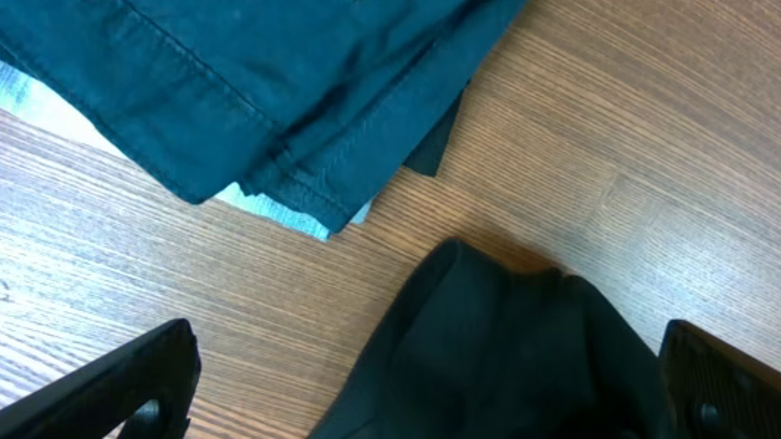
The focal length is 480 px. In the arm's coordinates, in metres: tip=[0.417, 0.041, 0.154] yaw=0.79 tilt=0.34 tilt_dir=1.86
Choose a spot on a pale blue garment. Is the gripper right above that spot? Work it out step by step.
Pale blue garment: pixel (5, 86)
Spot straight below the gripper: (380, 188)
Offset right in the image ≈ -0.160 m
Offset up in the image ≈ 0.052 m
Image right, in the arm's axes = (cos(yaw), sin(yaw)) = (cos(0.79), sin(0.79)) = (0.704, 0.710)
Image up, in the arm's axes = (-sin(yaw), cos(yaw)) = (-0.710, 0.704)
Move = offset right × image right + offset up × image up = -0.160 × (0.704, 0.710) + 0.052 × (-0.710, 0.704) = (-0.150, -0.077) m
Target = tip + move = (0.417, 0.041) + (-0.150, -0.077) = (0.267, -0.036) m
Length of the move = √((-0.150)² + (-0.077)²) = 0.169 m
Lined up (within 0.02 m)? 0.169 ≥ 0.02, so no
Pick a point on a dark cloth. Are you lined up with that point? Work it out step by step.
Dark cloth: pixel (263, 40)
Spot straight below the gripper: (380, 188)
Offset right in the image ≈ -0.044 m
Offset up in the image ≈ 0.067 m
Image right, in the arm's axes = (cos(yaw), sin(yaw)) = (cos(0.79), sin(0.79)) = (0.704, 0.710)
Image up, in the arm's axes = (-sin(yaw), cos(yaw)) = (-0.710, 0.704)
Move = offset right × image right + offset up × image up = -0.044 × (0.704, 0.710) + 0.067 × (-0.710, 0.704) = (-0.079, 0.016) m
Target = tip + move = (0.417, 0.041) + (-0.079, 0.016) = (0.338, 0.057) m
Length of the move = √((-0.079)² + 0.016²) = 0.081 m
Lined up (within 0.02 m)? 0.081 ≥ 0.02, so no
